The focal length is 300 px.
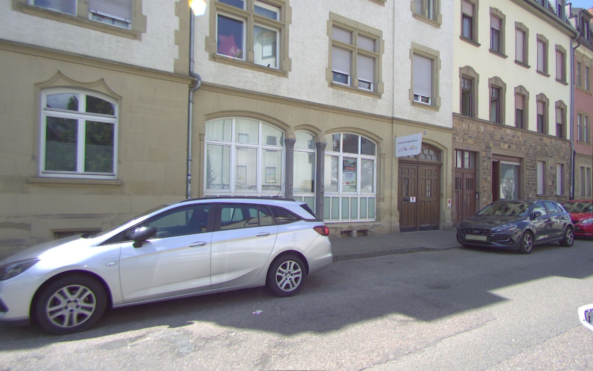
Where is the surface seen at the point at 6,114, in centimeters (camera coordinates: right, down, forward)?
(-570, -137, 594)

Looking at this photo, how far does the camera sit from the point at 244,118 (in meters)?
9.24

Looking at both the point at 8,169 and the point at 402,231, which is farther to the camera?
the point at 402,231

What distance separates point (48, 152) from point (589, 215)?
1682cm

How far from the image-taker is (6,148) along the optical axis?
5939mm

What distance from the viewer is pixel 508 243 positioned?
8.20 m

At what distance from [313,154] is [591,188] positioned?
74.4 ft

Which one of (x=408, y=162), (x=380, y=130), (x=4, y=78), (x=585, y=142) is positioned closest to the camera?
(x=4, y=78)

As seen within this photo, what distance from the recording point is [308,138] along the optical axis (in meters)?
10.3

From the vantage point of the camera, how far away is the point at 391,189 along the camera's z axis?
11354 mm

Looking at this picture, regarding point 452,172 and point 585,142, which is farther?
point 585,142

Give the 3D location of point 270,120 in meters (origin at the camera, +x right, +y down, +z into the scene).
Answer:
(-0.86, -1.93, 9.15)

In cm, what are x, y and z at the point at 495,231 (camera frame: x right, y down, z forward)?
(533, 113, 823)

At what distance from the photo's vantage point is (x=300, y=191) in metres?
9.80

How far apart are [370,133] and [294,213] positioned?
705cm

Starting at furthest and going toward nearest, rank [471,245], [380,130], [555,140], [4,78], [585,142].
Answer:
[585,142] → [555,140] → [380,130] → [471,245] → [4,78]

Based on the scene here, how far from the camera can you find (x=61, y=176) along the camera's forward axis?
20.7ft

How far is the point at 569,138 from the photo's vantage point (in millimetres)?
19506

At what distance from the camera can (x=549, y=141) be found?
17.9m

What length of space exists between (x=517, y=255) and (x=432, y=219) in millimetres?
5416

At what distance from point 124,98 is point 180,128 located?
1.34m

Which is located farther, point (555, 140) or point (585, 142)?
point (585, 142)

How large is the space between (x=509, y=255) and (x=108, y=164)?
992cm
